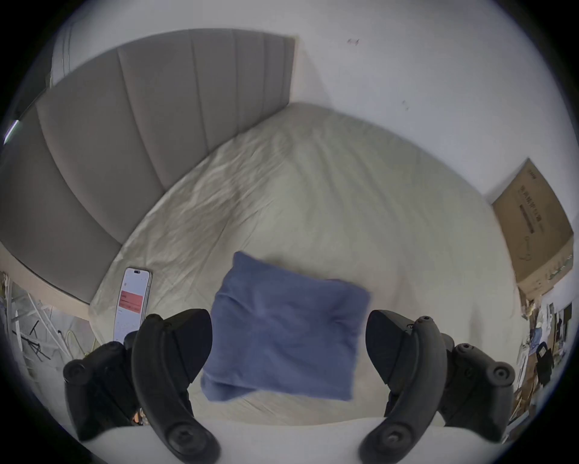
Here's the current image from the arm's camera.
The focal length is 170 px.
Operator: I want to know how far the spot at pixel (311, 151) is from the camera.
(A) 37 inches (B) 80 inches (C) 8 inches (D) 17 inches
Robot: D
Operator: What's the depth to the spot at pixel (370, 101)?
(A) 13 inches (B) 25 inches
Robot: B
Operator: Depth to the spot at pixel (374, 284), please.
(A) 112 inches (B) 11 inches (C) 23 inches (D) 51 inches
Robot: B
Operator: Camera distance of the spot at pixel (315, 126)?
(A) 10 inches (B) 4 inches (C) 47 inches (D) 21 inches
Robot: D
